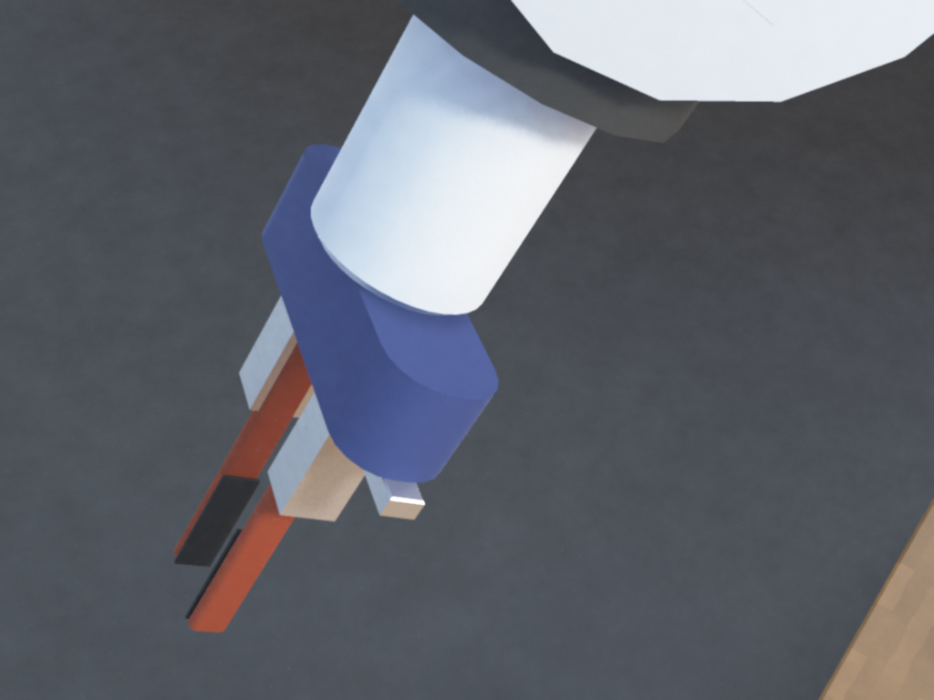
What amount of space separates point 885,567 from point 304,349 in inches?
56.95

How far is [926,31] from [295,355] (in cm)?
17.1

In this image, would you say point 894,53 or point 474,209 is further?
point 474,209

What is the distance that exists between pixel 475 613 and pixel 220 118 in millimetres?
1163

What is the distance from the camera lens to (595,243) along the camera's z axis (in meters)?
2.030

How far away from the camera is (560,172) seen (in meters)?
0.264

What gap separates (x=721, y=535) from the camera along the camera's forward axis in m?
1.614

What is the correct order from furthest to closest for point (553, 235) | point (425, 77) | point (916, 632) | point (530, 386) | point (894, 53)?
point (553, 235)
point (530, 386)
point (916, 632)
point (425, 77)
point (894, 53)

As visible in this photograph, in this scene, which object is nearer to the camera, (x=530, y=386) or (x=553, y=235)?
(x=530, y=386)

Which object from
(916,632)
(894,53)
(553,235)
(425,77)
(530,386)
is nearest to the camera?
(894,53)

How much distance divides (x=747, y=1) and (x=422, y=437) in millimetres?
111

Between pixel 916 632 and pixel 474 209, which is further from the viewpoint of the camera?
pixel 916 632

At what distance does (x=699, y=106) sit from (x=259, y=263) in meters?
0.908

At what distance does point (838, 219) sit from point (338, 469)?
192.7 cm

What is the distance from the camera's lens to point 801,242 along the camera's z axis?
6.689ft

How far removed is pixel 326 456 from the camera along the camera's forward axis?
0.290m

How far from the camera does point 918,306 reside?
193.2cm

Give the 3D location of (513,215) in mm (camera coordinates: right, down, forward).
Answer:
(10, -29, 264)

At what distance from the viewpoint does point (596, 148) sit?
7.281 feet

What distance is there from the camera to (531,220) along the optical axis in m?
0.271

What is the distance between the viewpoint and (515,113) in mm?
246

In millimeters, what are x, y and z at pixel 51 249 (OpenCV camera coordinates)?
(-682, -166, 2002)

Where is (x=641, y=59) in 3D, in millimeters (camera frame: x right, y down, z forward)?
(31, -52, 218)
